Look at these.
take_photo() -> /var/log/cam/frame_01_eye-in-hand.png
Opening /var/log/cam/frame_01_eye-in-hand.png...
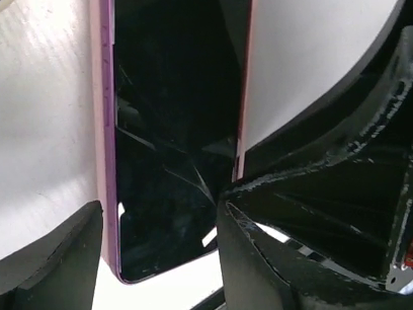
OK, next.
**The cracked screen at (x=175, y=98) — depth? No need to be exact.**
about 17 centimeters

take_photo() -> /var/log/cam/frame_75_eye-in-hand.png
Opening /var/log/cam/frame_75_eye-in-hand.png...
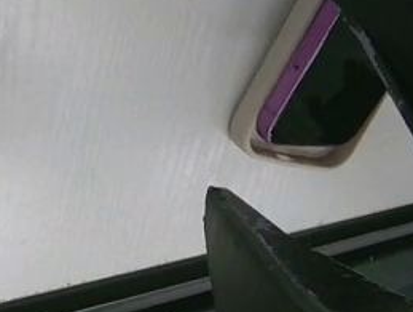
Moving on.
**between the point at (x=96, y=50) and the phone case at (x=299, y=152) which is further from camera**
the phone case at (x=299, y=152)

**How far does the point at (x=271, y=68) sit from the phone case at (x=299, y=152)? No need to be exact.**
about 5 centimeters

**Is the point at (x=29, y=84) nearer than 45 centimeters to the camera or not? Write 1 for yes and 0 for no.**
1

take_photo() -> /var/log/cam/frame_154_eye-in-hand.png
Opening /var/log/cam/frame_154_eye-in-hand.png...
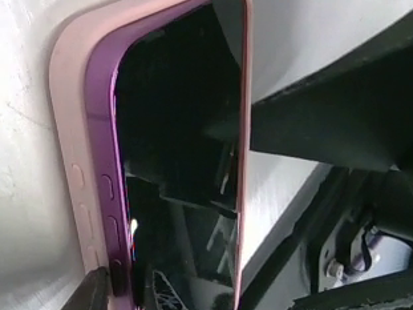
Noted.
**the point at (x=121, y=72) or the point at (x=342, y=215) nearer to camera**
the point at (x=121, y=72)

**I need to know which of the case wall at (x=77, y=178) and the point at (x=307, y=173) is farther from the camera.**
the point at (x=307, y=173)

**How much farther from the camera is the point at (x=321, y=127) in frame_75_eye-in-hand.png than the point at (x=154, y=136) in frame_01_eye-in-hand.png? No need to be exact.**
10 centimeters

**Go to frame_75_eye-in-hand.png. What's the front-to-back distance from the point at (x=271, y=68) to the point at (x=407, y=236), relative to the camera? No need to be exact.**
about 18 centimeters

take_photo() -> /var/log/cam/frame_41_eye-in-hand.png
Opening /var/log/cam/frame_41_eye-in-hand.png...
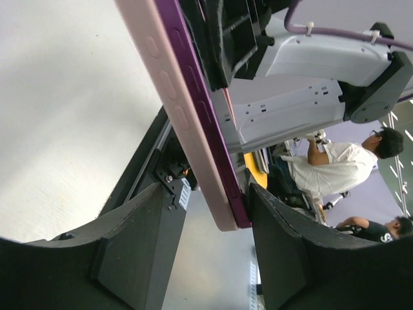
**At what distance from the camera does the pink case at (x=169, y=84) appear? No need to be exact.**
about 10 centimeters

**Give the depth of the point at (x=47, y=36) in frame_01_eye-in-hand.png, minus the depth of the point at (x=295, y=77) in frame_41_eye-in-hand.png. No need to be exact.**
-56 centimeters

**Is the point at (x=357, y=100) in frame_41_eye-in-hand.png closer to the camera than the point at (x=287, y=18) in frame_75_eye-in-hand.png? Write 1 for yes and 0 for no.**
0

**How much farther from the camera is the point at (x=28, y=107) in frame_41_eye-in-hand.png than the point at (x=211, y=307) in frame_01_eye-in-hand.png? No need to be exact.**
4 centimeters

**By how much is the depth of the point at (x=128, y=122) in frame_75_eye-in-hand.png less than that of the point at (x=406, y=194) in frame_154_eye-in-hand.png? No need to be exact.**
13 centimeters

